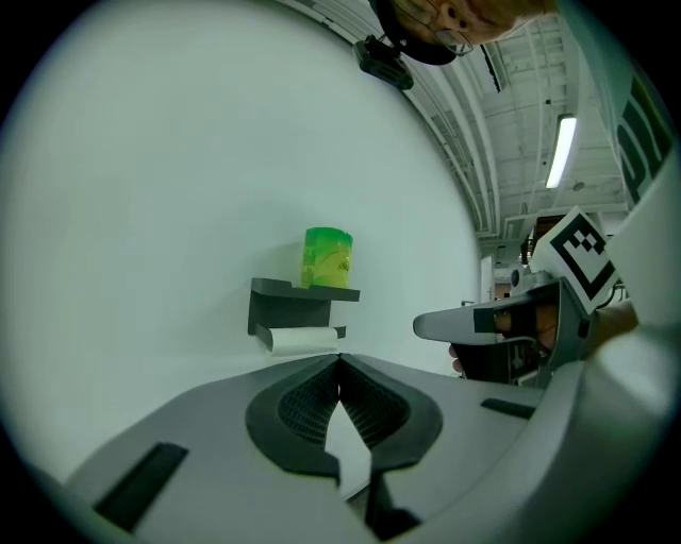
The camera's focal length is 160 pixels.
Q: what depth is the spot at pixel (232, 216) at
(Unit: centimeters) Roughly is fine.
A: 23
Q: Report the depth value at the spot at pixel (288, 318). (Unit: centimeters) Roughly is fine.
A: 29
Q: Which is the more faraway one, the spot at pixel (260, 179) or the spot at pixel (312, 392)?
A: spot at pixel (260, 179)
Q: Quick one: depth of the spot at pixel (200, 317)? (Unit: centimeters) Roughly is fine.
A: 20
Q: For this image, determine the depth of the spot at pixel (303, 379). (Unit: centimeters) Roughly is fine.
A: 7
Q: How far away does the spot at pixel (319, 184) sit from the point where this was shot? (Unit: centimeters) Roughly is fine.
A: 34
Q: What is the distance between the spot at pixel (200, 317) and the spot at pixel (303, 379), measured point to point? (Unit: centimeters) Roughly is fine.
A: 24
